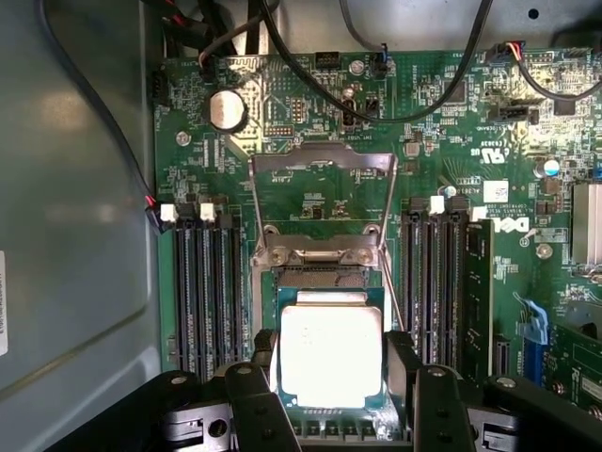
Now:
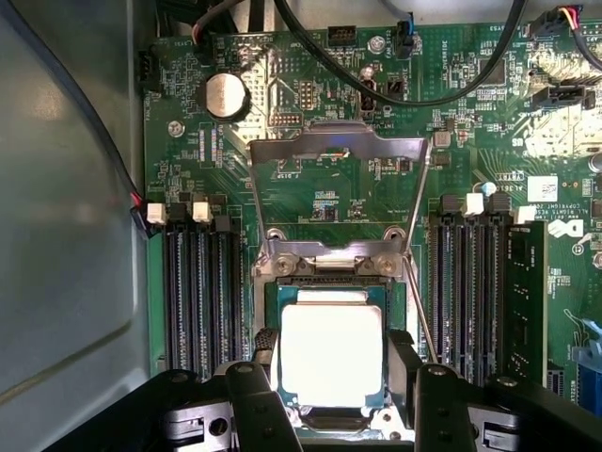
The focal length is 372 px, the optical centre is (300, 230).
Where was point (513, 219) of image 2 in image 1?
[469, 218]
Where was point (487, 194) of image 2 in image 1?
[448, 196]
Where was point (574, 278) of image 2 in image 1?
[521, 266]
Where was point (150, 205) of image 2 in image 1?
[163, 206]
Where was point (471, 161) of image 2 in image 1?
[437, 168]
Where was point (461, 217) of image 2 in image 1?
[426, 216]
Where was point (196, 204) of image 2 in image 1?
[203, 205]
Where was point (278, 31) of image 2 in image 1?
[272, 54]
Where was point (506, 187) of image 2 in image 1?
[466, 190]
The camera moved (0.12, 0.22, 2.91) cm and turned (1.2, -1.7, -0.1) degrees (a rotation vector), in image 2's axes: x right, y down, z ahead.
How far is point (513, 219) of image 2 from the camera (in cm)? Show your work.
Same point in image 1: (469, 218)
Lens distortion: small
With the camera's turn undone = (469, 218) rotated by (-1.2, 1.7, 0.1) degrees = (482, 226)
Disparity in x = 482 - 513 = -31 px
Pixels from centre = 482 - 300 = 182 px
Depth = (focal length × move right - pixels from centre × move ahead) / disparity = (372 × 0.12 - 182 × 2.91) / (-31) = (44.64 - 529.62) / (-31) = -484.98 / (-31) = 15.6 cm
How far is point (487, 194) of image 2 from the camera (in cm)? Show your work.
Same point in image 1: (448, 196)
Lens distortion: small
With the camera's turn undone = (448, 196) rotated by (-1.2, 1.7, 0.1) degrees = (461, 204)
Disparity in x = 461 - 487 = -26 px
Pixels from centre = 461 - 300 = 161 px
Depth = (focal length × move right - pixels from centre × move ahead) / disparity = (372 × 0.12 - 161 × 2.91) / (-26) = (44.64 - 468.51) / (-26) = -423.87 / (-26) = 16.3 cm
